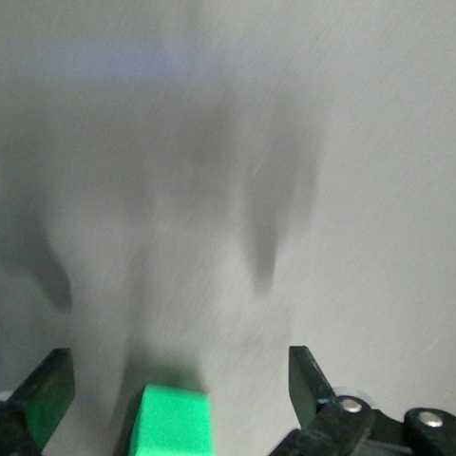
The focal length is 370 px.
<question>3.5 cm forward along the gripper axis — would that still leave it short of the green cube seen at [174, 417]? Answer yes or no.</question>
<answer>no</answer>
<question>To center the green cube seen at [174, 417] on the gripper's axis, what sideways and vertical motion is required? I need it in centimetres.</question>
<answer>The in-plane displacement from the gripper axis to the green cube seen at [174, 417] amounts to 0.5 cm to the left and 3.1 cm down.</answer>
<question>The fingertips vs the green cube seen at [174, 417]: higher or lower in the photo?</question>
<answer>In the photo, the fingertips appear higher than the green cube seen at [174, 417].</answer>
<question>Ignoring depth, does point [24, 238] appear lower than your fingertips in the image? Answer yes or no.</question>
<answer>No.</answer>
